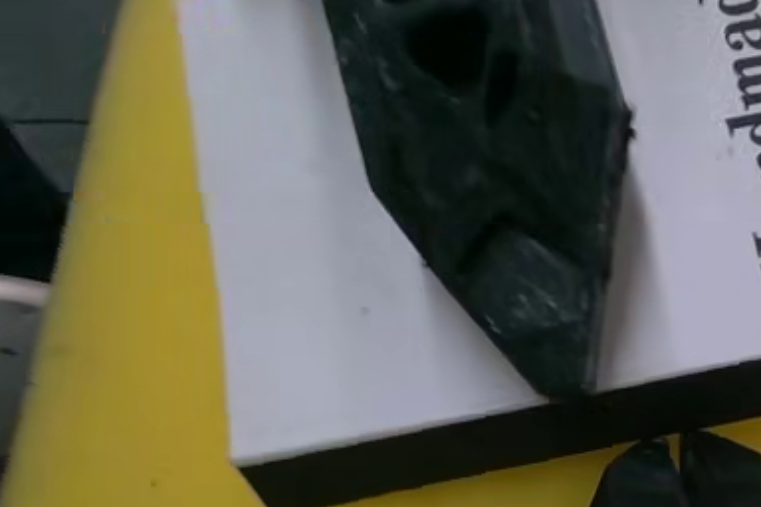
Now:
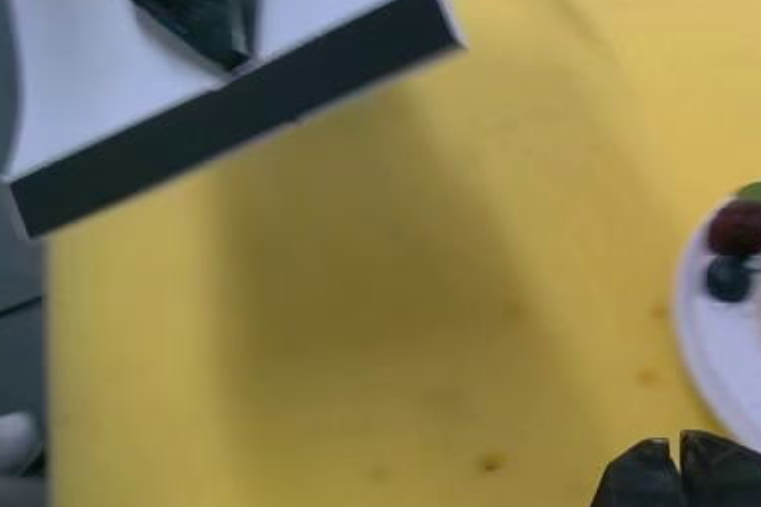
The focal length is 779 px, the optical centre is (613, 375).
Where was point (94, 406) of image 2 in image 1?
[136, 344]
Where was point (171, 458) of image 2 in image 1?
[224, 470]
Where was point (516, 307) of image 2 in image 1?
out of view
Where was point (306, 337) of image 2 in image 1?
hidden
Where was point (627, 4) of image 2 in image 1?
out of view
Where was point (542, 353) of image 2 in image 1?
out of view
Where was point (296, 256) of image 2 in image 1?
hidden
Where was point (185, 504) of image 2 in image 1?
out of view
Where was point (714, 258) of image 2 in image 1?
out of view
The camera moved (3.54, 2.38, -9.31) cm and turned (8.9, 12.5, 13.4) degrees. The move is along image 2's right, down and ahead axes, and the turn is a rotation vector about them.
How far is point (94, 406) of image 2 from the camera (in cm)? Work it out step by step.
Same point in image 1: (136, 344)
Lens distortion: too large to triangulate
Depth ≈ 18.9 cm
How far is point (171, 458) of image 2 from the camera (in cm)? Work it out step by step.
Same point in image 1: (224, 470)
Lens distortion: small
With the camera's turn undone = (224, 470) rotated by (-8.9, -12.5, -13.4) degrees = (15, 749)
Shift in y = 749 − 458 = 291 px
Pixels from centre = 749 − 375 = 374 px
Depth = (focal length × move down − pixels from centre × move ahead) / shift = (779 × 2.38 − 374 × (-9.31)) / 291 = (1854.02 − (-3481.94)) / 291 = 5335.96 / 291 = 18.3 cm
